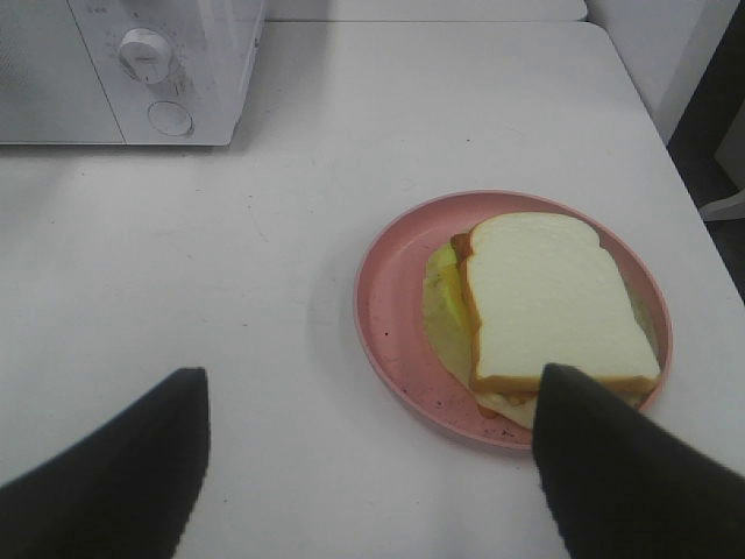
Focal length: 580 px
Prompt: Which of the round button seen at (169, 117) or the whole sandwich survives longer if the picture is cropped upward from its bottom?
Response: the round button

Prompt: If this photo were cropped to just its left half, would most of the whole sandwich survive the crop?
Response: no

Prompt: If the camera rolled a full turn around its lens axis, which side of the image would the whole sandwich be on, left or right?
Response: right

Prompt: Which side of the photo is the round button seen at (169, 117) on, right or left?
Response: left

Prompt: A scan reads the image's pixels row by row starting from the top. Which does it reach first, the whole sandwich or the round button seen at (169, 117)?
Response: the round button

